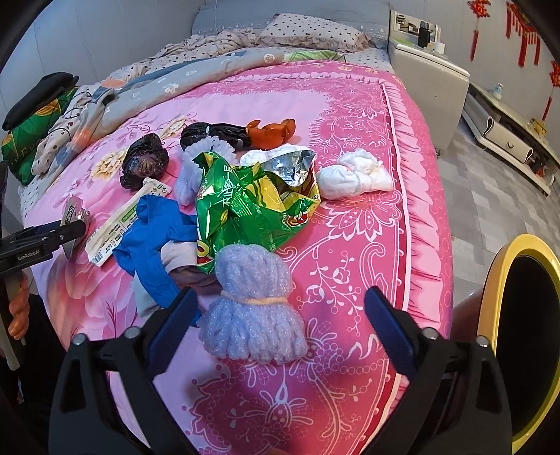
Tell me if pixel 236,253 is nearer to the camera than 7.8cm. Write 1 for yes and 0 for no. 0
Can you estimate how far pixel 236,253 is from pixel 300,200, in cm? 8.9
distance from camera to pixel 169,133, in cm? 36.1
